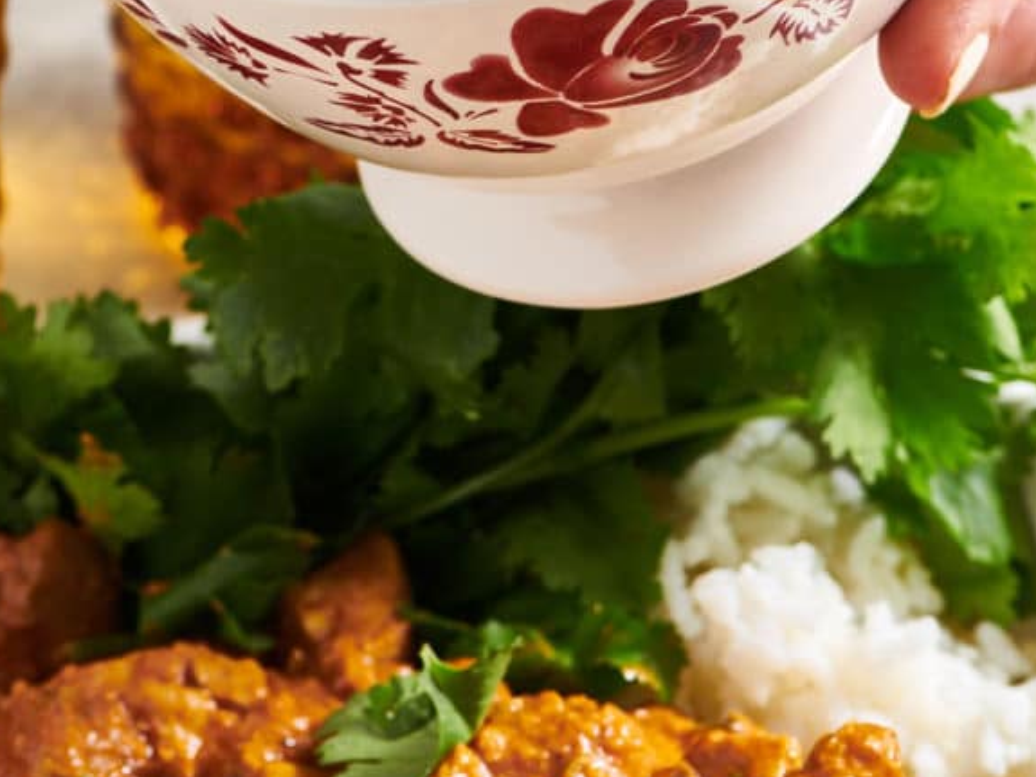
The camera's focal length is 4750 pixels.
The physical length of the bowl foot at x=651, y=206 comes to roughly 6 cm.
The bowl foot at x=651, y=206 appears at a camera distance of 62 cm.
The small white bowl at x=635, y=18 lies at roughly 56 cm from the camera.
